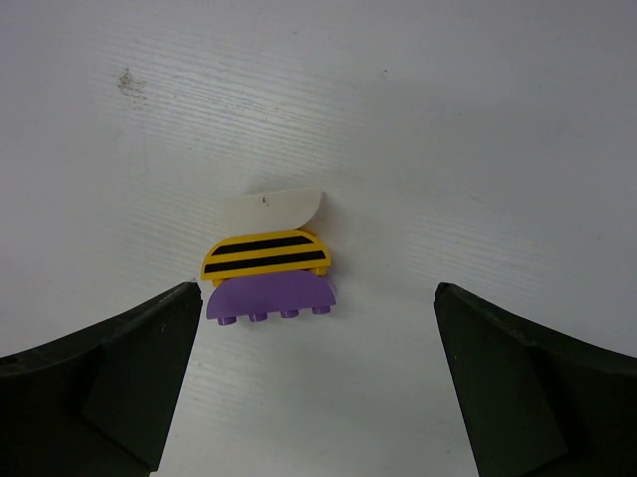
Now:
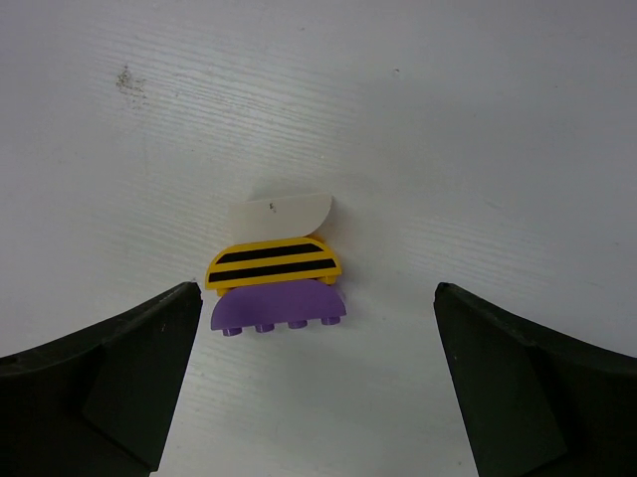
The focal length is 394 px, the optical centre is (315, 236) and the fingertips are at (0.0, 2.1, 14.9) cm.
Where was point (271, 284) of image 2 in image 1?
[264, 275]
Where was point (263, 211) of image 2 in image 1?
[256, 205]
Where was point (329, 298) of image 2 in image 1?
[320, 289]
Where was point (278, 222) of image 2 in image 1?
[270, 215]
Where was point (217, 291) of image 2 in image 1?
[212, 282]
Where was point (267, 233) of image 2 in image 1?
[260, 226]
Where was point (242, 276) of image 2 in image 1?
[236, 267]
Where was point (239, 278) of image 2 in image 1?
[233, 269]
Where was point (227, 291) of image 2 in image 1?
[222, 282]
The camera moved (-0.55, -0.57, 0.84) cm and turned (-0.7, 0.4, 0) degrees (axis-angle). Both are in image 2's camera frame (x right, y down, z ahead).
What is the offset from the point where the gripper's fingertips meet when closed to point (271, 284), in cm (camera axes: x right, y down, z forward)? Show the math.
In image 1: (264, 275)
Lens distortion: small
Corrected for the turn = (264, 275) rotated by (0.7, -0.4, 0) degrees = (261, 270)
Parallax in y = 270 − 284 = -14 px
Pixels from centre = 270 − 236 = 34 px
Depth = (focal length × move down − pixels from centre × move ahead) ÷ parallax = (394 × (-0.57) − 34 × 0.84) ÷ (-14) = (-224.58 − 28.56) ÷ (-14) = -253.14 ÷ (-14) = 18.1 cm
Right of the camera = (x − centre x) × depth ÷ focal length = (271 − 315) × 18.1 ÷ 394 = -2.0 cm
Down from the camera = (y − centre y) × depth ÷ focal length = (284 − 236) × 18.1 ÷ 394 = 2.2 cm
From the fingertips = (right, down, depth) − fingertips = (-2.0, 2.2, 18.1) − (0.0, 2.1, 14.9) = (-2.0, 0.1, 3.2) cm
Between the fingers? no
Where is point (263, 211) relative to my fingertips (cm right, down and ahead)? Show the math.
In image 1: (256, 205)
Lens distortion: small
Corrected for the turn = (256, 205) rotated by (0.7, -0.4, 0) degrees = (253, 200)
Parallax in y = 200 − 211 = -11 px
Pixels from centre = 200 − 236 = -36 px
Depth = (focal length × move down − pixels from centre × move ahead) ÷ parallax = (394 × (-0.57) − (-36) × 0.84) ÷ (-11) = (-224.58 − (-30.24)) ÷ (-11) = -194.34 ÷ (-11) = 17.7 cm
Right of the camera = (x − centre x) × depth ÷ focal length = (263 − 315) × 17.7 ÷ 394 = -2.3 cm
Down from the camera = (y − centre y) × depth ÷ focal length = (211 − 236) × 17.7 ÷ 394 = -1.1 cm
From the fingertips = (right, down, depth) − fingertips = (-2.3, -1.1, 17.7) − (0.0, 2.1, 14.9) = (-2.3, -3.2, 2.8) cm
Between the fingers? no
